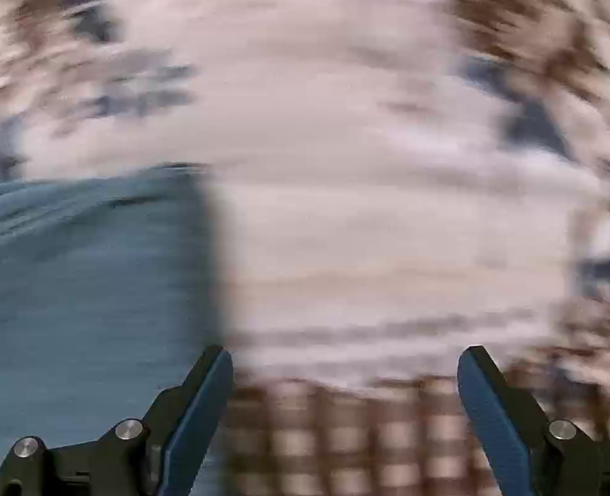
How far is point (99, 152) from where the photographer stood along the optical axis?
0.672ft

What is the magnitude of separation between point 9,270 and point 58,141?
87 millimetres

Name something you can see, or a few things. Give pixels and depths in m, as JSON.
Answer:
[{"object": "jeans", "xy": [60, 301], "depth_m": 0.181}, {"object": "floral bedspread", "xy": [379, 139], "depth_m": 0.204}]

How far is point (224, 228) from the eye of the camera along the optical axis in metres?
0.200

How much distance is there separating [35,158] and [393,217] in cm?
23.1

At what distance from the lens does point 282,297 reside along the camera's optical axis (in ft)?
0.648

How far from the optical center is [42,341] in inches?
7.03

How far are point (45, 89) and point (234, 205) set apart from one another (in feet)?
0.571

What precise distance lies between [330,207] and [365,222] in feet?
0.066

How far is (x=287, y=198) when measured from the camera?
0.202m

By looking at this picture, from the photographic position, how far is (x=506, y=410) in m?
0.069

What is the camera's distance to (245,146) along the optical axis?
8.04 inches

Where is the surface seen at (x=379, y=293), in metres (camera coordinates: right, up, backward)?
(0.039, -0.024, -0.198)

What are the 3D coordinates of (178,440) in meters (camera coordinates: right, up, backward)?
(-0.028, -0.041, -0.073)

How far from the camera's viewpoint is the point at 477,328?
0.641 feet
